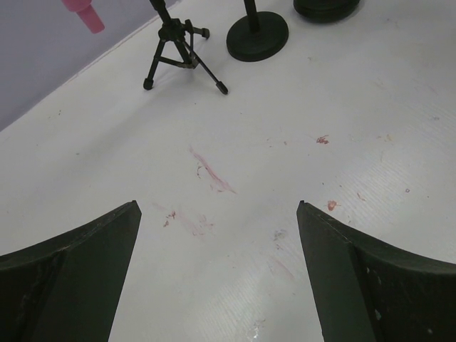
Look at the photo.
Input: Do I correct left or right to get aligned with the tripod at (173, 31)?
Output: left
Input: Horizontal alignment with the short stand at (258, 35) requires moving which way, left or right?
Output: right
Input: How far to go forward till I'm level with the short stand at (258, 35)? Report lengths in centimeters. No need to be exact.
Output: 40
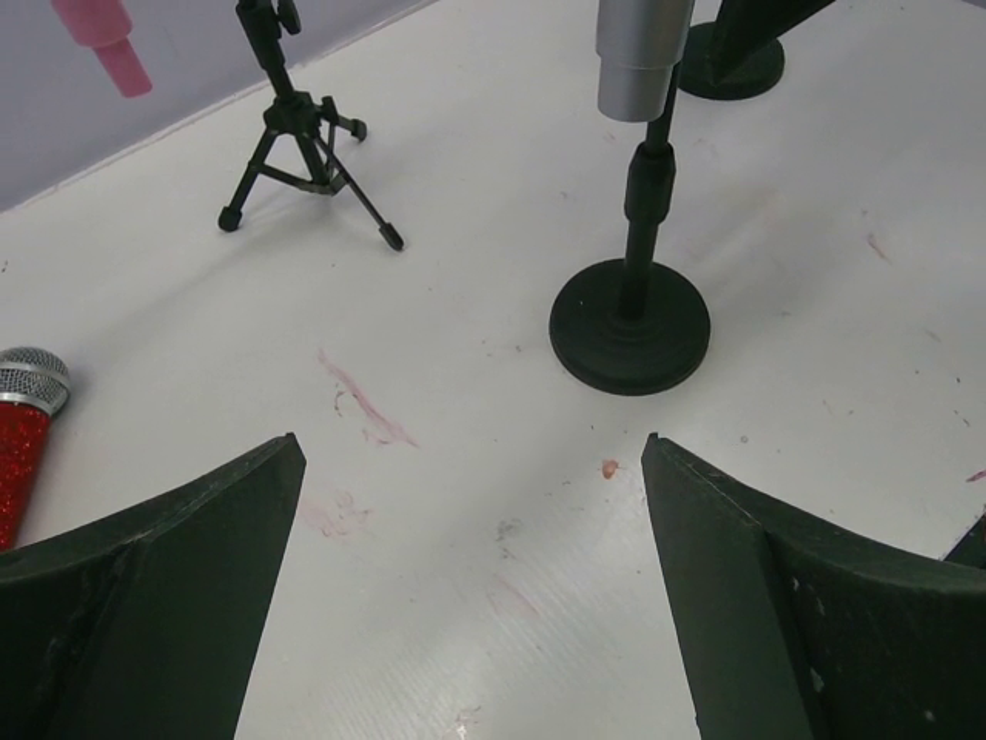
Input: Do I correct left or right to get aligned with the tripod stand at (293, 116)?
Output: left
Input: Horizontal alignment with the pink microphone at (94, 30) requires moving which way, left or right?
Output: left
Input: How far to go forward till I'm level with the silver-grey microphone at (641, 34)? Report lengths in centimeters. No need to be exact.
Output: 13
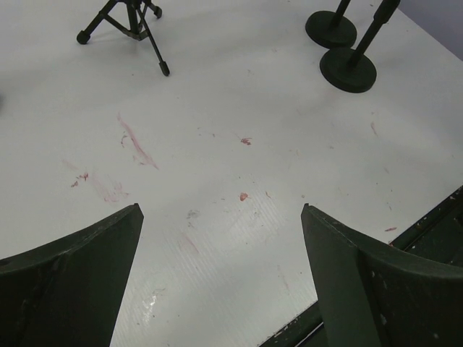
Input: Do I correct left or right to get aligned with the stand at (139, 36)?
Output: left
Input: How far to go forward till I'm level with the stand at (139, 36)? Report lengths in centimeters. No need to be exact.
Output: 40
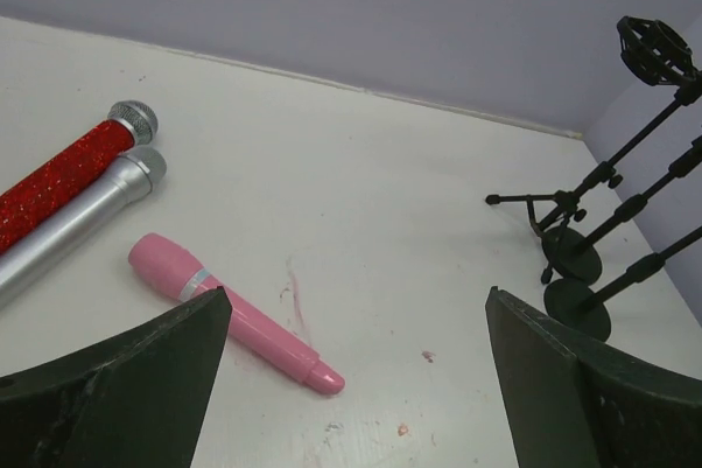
Input: Do I correct left or right to get aligned with the glossy red microphone at (68, 173)?
Output: left
Input: How far to go forward till I'm level with the silver-grey microphone at (135, 172)? Report lengths in centimeters. No need to be exact.
Output: 27
